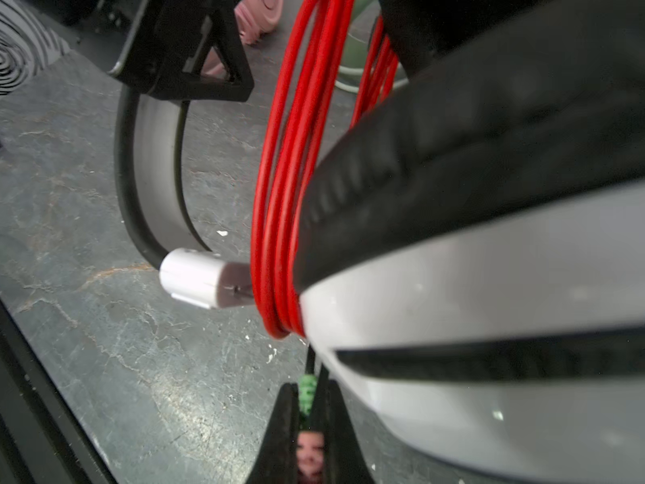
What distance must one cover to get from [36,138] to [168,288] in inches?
18.00

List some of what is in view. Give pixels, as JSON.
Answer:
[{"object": "white-and-black headset", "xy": [515, 268]}]

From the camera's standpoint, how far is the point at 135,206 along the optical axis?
0.407 ft

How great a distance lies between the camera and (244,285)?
0.10 meters

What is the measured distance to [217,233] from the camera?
0.28 m

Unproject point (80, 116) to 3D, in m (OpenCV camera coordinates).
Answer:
(-0.351, -0.170, 0.369)

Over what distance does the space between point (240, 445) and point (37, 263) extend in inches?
11.30

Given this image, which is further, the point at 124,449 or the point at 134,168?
the point at 124,449

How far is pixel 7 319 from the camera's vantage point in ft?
0.83

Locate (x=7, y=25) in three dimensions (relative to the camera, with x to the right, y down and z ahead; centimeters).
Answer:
(-52.2, -33.7, 41.4)

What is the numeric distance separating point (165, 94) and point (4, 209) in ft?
1.24

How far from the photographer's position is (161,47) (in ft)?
0.32

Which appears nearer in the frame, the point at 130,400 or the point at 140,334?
the point at 130,400

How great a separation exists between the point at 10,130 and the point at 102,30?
1.550ft

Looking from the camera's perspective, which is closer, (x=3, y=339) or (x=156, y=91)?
(x=156, y=91)

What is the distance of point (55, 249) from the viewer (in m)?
0.28

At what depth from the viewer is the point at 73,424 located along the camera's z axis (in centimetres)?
21.5

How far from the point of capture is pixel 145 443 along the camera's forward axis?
0.678 feet
